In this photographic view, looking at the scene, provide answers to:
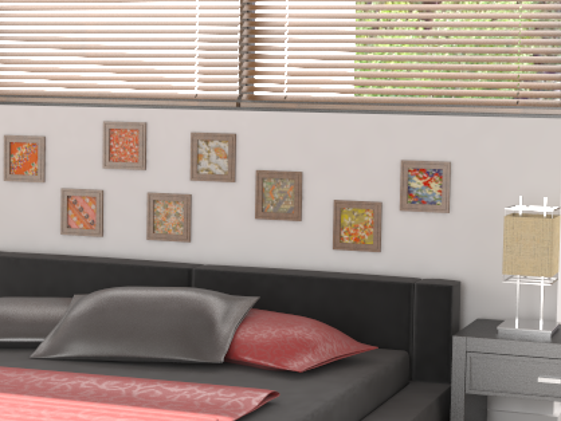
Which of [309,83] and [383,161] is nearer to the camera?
[383,161]

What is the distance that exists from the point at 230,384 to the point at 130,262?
119 centimetres

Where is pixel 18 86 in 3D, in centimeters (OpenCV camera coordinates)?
(-119, -57, 560)

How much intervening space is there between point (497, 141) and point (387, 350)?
2.96 ft

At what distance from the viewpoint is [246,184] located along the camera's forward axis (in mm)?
4915

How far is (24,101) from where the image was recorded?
18.3 ft

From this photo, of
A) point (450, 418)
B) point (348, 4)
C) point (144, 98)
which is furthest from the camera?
point (144, 98)

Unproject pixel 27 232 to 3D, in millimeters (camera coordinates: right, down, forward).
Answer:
(-1092, 95, 5318)

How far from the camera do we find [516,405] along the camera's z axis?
455cm

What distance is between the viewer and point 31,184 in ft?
17.4

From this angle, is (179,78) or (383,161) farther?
(179,78)

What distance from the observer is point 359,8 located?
4.96m

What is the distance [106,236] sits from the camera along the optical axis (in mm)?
5174

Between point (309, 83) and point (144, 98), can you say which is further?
point (144, 98)

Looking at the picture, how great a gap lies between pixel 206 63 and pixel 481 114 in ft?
4.09

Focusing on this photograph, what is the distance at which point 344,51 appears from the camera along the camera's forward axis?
4995 millimetres

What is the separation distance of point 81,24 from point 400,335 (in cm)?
211

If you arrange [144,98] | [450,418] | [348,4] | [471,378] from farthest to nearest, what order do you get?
[144,98]
[348,4]
[450,418]
[471,378]

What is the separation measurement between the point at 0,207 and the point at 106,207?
0.52 m

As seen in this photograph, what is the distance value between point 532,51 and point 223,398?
6.67 feet

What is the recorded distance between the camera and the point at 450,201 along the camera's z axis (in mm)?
4598

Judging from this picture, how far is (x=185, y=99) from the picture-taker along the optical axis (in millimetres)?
5332

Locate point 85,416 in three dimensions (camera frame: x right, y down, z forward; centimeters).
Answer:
(-52, 55, 329)
